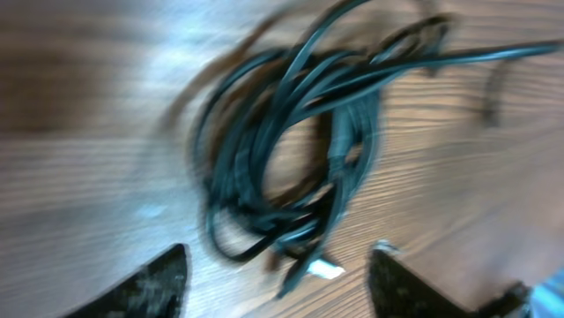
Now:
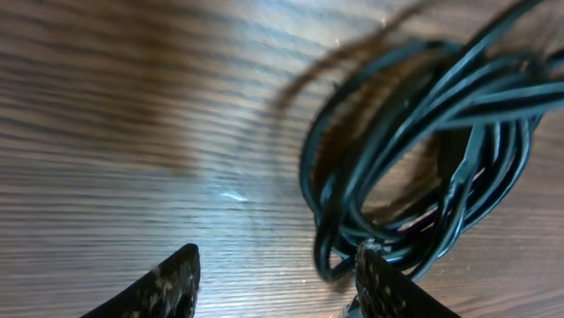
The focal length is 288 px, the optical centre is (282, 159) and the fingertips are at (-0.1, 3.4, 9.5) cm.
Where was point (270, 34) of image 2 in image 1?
[148, 69]
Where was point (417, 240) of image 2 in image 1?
[323, 211]
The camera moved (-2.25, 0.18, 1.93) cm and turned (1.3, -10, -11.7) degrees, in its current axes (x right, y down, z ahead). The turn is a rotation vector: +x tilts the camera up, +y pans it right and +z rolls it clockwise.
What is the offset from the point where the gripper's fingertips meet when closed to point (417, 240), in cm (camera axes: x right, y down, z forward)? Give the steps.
Match in image 1: (323, 211)
Lens distortion: small
Corrected for the turn = (323, 211) rotated by (-1.3, 10, 11.7) degrees = (363, 233)
Parallax in x = 363 − 417 = -54 px
Pixels from centre = 363 − 282 = 81 px
Depth = (focal length × move right − pixels from centre × move ahead) ÷ parallax = (288 × (-2.25) − 81 × 1.93) ÷ (-54) = (-648 − 156.33) ÷ (-54) = -804.33 ÷ (-54) = 14.9 cm
Right of the camera = (x − centre x) × depth ÷ focal length = (417 − 282) × 14.9 ÷ 288 = 7.0 cm
Down from the camera = (y − centre y) × depth ÷ focal length = (240 − 159) × 14.9 ÷ 288 = 4.2 cm
Offset = (right, down, depth) − fingertips = (7.0, 4.2, 14.9) − (-0.1, 3.4, 9.5) = (7.1, 0.8, 5.4) cm
Between the fingers? no
